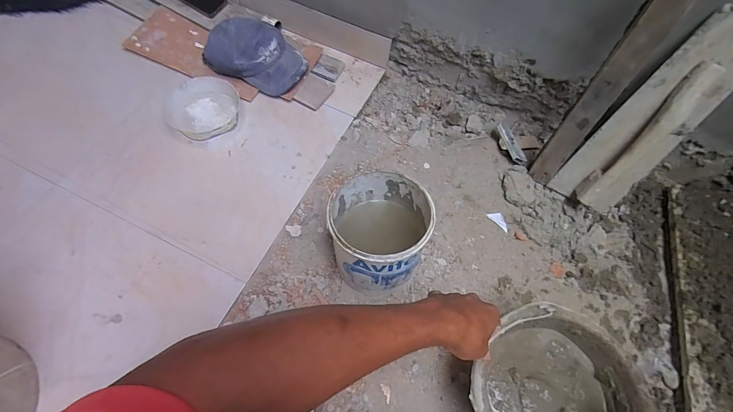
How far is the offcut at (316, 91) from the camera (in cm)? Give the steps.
Edges: (297, 86), (326, 100)
Physical size ≈ 8.7 cm
Apparent size = √((326 − 297)² + (100 − 86)²) = 32 px
Focal length ≈ 340 px
Distance from the camera = focal length × physical size / apparent size = 340 × 8.7 / 32 = 92.4 cm
